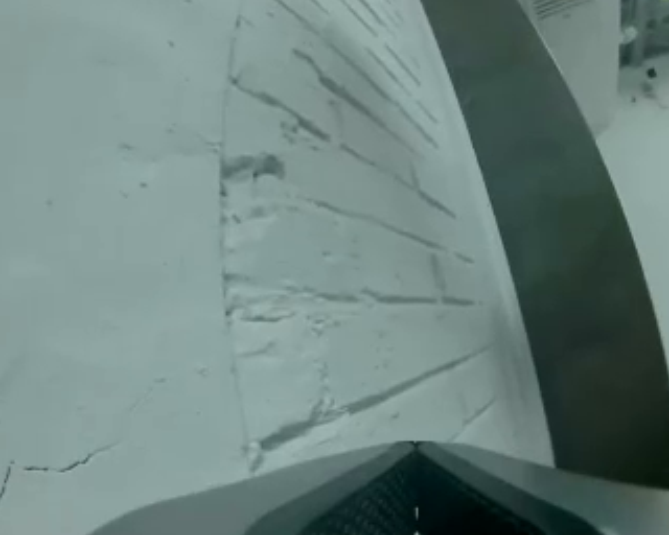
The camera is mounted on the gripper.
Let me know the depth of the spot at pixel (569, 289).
382 millimeters

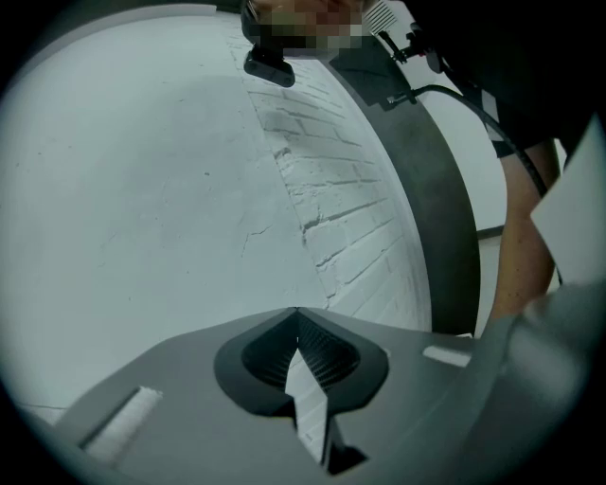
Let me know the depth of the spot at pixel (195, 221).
132 millimeters

